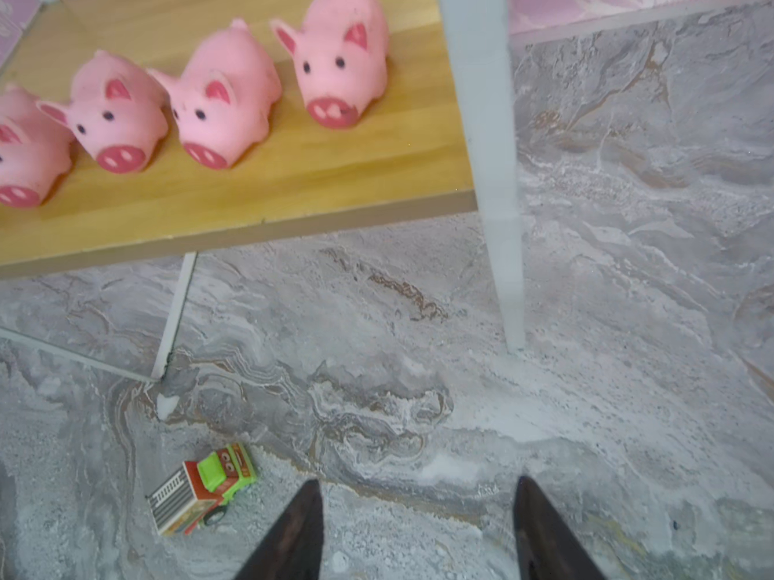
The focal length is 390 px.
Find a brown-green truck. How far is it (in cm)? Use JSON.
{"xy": [202, 489], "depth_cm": 23.7}
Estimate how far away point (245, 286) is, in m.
0.333
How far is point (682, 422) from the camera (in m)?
0.219
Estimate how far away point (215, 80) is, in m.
0.125
